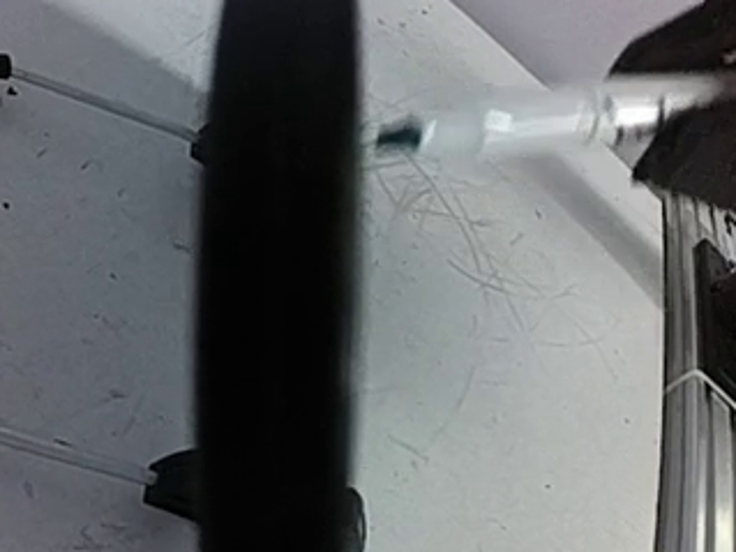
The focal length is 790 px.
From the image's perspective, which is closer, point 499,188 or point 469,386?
point 469,386

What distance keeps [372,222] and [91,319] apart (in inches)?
6.89

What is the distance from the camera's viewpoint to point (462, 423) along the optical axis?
0.35m

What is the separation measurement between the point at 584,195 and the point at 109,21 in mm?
387

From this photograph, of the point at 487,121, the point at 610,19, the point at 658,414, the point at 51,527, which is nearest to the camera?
the point at 487,121

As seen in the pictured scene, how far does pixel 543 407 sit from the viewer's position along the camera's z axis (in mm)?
393

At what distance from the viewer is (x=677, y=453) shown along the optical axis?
17.52 inches

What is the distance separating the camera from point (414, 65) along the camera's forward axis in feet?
1.79

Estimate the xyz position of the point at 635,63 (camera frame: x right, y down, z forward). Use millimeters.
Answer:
(45, -35, 123)

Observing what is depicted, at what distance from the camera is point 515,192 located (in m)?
0.52

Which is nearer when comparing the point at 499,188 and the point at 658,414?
the point at 658,414

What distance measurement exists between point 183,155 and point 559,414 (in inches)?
9.01

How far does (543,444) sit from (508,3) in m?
0.46

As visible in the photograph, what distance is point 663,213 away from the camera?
70.0cm

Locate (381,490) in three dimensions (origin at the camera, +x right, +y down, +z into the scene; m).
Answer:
(0.006, 0.082, 0.295)

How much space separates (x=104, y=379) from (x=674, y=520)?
31.6cm

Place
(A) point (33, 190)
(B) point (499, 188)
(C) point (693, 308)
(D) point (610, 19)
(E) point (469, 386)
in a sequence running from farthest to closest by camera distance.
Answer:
(D) point (610, 19), (C) point (693, 308), (B) point (499, 188), (E) point (469, 386), (A) point (33, 190)

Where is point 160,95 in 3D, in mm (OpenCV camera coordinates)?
(-97, -85, 355)

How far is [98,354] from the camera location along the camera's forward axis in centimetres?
25.3

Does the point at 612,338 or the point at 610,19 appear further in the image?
the point at 610,19

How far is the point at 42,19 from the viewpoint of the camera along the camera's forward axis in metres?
0.33

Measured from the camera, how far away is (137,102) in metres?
0.34

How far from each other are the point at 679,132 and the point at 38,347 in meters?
0.20
